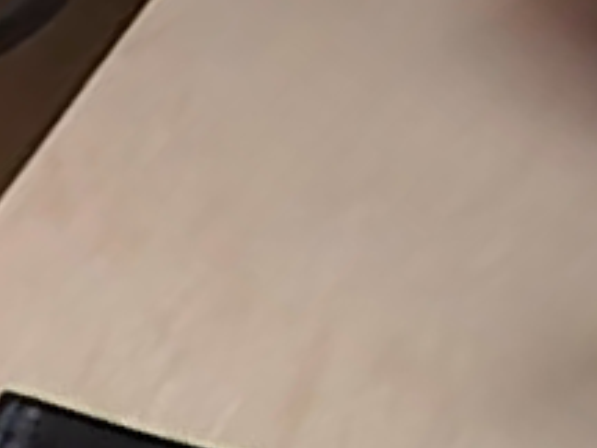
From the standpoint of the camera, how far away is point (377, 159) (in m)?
0.732

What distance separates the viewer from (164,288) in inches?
25.51

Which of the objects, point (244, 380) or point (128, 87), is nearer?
point (244, 380)

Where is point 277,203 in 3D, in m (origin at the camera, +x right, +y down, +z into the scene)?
(-0.008, -0.008, 0.695)

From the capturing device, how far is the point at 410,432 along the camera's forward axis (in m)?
0.598

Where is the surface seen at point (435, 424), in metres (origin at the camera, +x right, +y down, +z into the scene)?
(0.046, 0.068, 0.601)

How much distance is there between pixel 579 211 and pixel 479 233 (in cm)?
4.0

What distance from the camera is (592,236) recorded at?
0.688 m

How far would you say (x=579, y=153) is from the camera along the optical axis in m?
0.728

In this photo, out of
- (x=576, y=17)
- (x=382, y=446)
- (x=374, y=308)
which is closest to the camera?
(x=382, y=446)

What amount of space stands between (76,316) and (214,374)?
54 millimetres

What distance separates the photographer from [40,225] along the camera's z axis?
0.656 m

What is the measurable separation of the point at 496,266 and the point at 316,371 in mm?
95

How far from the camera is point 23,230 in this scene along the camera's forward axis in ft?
2.134

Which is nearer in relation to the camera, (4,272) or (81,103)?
(4,272)

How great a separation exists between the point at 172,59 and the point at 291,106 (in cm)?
5.4

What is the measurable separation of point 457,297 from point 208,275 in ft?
0.305

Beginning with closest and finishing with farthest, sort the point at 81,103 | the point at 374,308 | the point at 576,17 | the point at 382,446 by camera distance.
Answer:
the point at 382,446 → the point at 374,308 → the point at 81,103 → the point at 576,17

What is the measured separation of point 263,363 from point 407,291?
0.226 ft

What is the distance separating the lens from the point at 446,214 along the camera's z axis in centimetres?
70.3

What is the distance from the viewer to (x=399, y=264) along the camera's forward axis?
675 millimetres

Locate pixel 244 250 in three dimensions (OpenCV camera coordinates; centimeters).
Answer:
(-2.0, 1.0, 67.3)

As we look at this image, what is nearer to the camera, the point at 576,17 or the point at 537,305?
the point at 537,305
